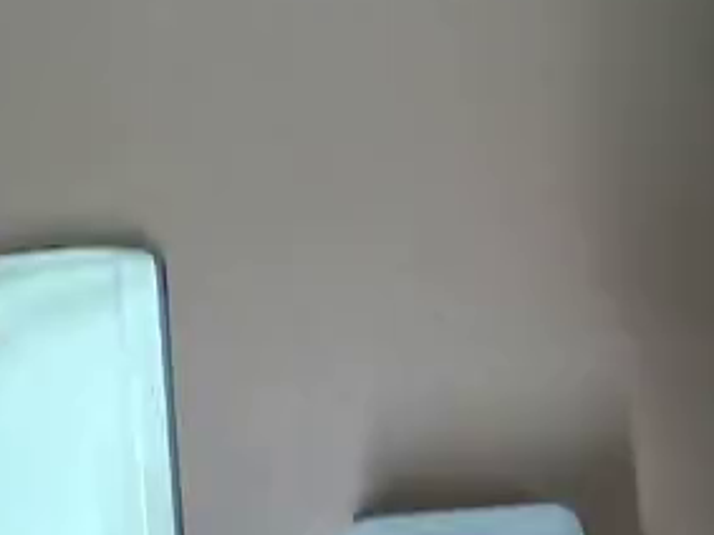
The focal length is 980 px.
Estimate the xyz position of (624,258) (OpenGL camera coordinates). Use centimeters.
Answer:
(15.7, 0.6, -56.8)

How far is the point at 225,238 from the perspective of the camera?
604 millimetres

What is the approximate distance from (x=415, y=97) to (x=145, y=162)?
0.16 meters

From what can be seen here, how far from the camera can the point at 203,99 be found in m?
0.61

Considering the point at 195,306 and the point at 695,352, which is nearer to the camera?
the point at 695,352

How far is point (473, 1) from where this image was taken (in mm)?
586

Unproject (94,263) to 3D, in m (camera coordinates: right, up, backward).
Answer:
(-0.153, 0.000, -0.614)

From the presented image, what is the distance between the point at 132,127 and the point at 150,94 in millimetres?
22

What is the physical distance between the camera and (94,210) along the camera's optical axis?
617mm

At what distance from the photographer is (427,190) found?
587 millimetres

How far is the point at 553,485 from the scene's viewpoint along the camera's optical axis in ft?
1.87

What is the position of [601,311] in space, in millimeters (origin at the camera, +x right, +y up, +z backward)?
(145, -26, -569)

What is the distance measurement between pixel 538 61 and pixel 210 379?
10.62 inches

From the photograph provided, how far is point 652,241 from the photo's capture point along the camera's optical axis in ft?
1.86

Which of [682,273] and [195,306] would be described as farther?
[195,306]

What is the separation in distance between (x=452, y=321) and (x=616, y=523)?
0.515 ft

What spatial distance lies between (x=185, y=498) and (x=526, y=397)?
216mm

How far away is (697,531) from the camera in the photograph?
555 mm

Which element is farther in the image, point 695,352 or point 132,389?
point 132,389

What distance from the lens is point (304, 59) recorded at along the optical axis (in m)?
0.60

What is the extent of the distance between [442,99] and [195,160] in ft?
0.49
